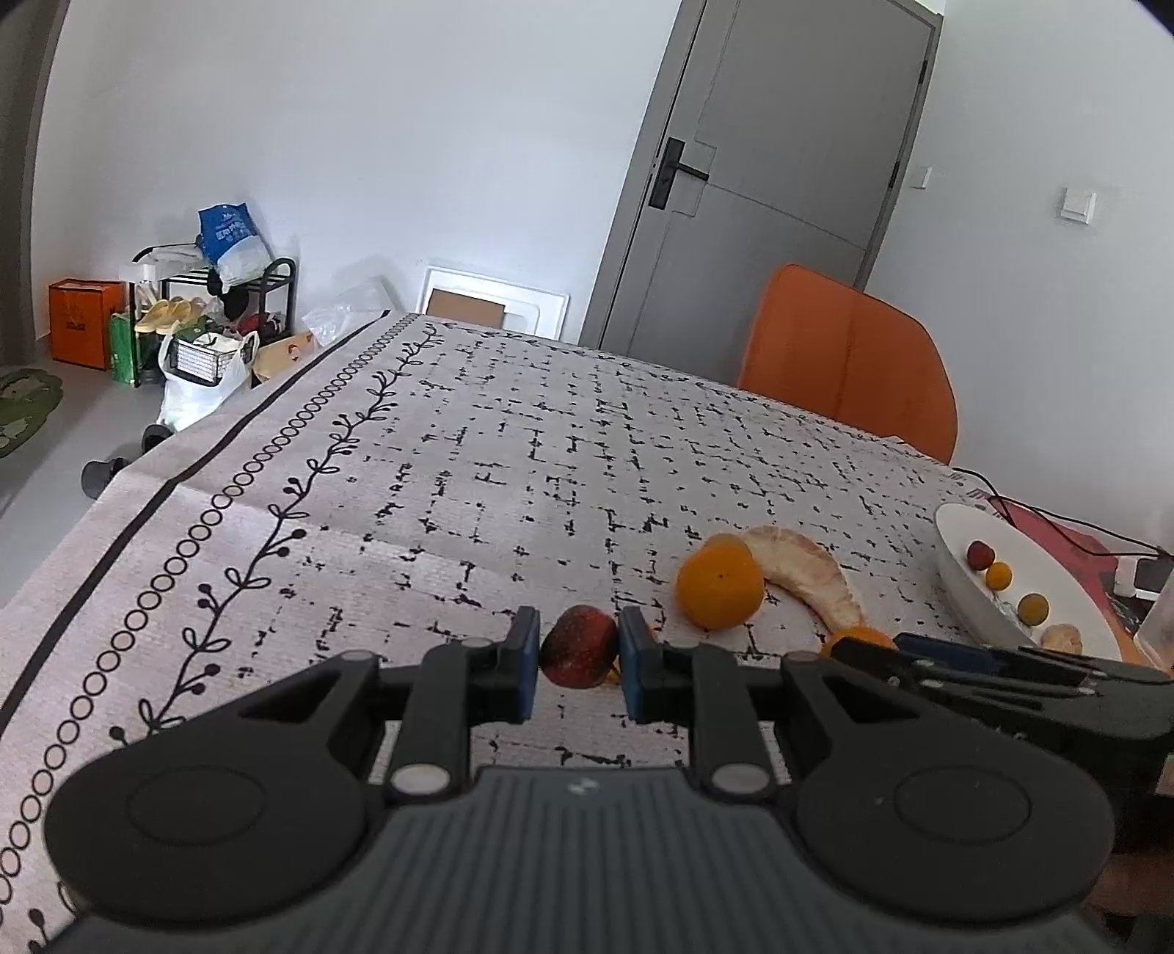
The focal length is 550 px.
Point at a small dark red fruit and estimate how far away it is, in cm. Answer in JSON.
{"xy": [980, 555], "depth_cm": 34.5}
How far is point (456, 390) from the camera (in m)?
0.378
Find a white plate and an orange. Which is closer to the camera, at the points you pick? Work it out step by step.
White plate: at (992, 624), depth ≈ 25.3 cm
Orange: at (719, 581), depth ≈ 22.7 cm
Comparison: 22.7 < 25.3
Closer: orange
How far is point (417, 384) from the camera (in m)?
0.372
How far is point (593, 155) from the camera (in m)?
1.426
